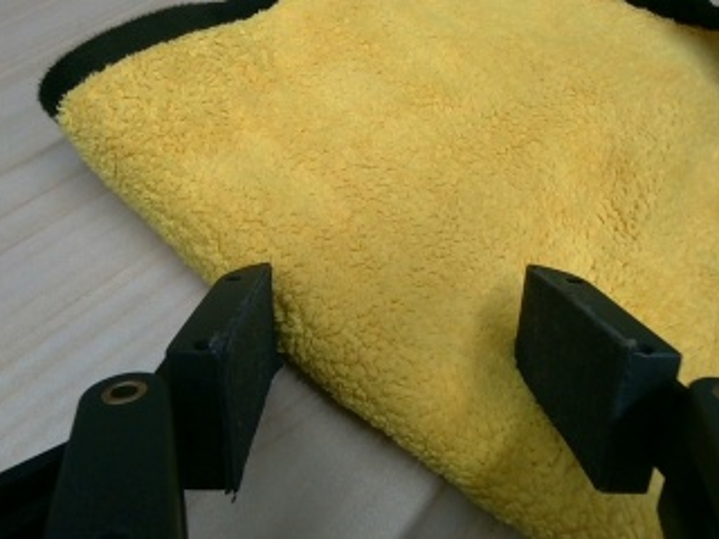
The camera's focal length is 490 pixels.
- What's the distance from my viewpoint to the spot at pixel (198, 120) (inches)? A rough figure will do. Digits only.
= 5
- What is the distance between the camera and the spot at pixel (34, 293) (inches)? A rough figure will do. Digits only.
= 4
- From the camera, how far is the spot at pixel (672, 245) (inches)? A rough figure will do. Digits only.
= 4
- How far does the camera sit from the spot at pixel (64, 290) (inches)? A rough figure will do. Digits only.
= 4
- Work out how far the spot at pixel (284, 174) is from the camera's viewpoint. Use inches. A rough figure will do. Digits only.
= 5
- From where the camera stands, is the spot at pixel (695, 234) or the spot at pixel (203, 421) closer?
= spot at pixel (203, 421)
